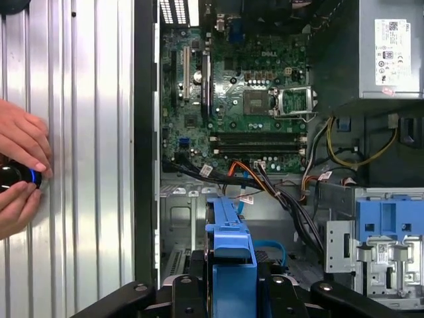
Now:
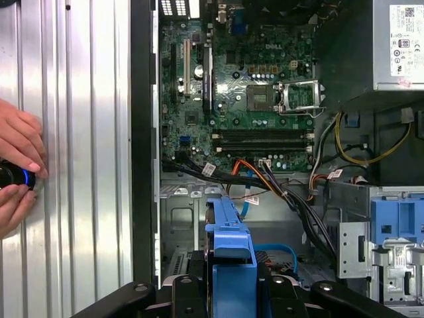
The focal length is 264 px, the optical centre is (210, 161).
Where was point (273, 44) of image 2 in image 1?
[269, 51]
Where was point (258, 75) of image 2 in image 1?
[254, 81]
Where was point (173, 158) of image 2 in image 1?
[172, 159]
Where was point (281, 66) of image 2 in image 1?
[276, 72]
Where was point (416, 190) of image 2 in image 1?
[398, 191]
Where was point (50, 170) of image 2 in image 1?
[55, 170]
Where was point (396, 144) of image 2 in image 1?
[383, 148]
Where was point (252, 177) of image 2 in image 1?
[248, 178]
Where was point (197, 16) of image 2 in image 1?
[197, 24]
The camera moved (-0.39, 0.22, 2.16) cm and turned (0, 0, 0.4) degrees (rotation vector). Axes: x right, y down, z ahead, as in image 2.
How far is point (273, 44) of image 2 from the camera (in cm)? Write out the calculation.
Match in image 1: (269, 51)
Lens distortion: small
With the camera's turn undone = (269, 51) rotated by (0, 0, -0.4) degrees = (268, 51)
Shift in y = 51 − 44 = 7 px, too small to triangulate
Depth ≈ 42.2 cm
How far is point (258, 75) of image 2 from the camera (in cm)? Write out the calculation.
Match in image 1: (254, 81)
Lens distortion: small
With the camera's turn undone = (254, 81) rotated by (0, 0, -0.4) degrees = (253, 81)
Shift in y = 81 − 75 = 6 px, too small to triangulate
Depth ≈ 41.8 cm
